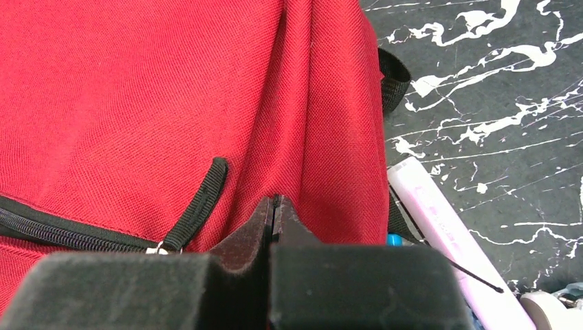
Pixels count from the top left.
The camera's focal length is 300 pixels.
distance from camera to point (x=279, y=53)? 16.4 cm
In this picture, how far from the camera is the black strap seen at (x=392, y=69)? 20.2 cm
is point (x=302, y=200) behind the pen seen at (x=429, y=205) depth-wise No
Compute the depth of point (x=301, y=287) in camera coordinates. 3.2 cm
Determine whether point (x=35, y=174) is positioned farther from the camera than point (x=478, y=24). No
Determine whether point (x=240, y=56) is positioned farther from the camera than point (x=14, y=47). No
